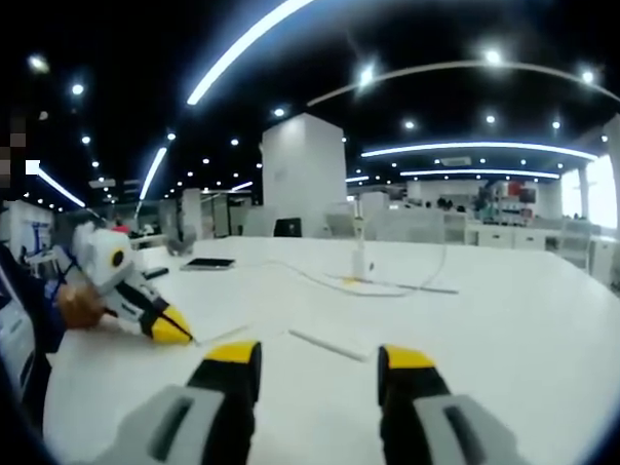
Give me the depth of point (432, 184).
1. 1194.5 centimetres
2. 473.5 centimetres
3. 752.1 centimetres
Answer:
2
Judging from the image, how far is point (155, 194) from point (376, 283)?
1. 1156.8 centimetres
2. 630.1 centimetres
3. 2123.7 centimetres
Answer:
2
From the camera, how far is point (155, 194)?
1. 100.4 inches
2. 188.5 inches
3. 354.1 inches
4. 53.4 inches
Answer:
2
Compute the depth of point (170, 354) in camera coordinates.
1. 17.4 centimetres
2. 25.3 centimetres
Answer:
1
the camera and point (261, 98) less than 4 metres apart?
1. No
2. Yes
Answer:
2
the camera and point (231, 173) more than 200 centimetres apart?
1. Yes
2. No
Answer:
1
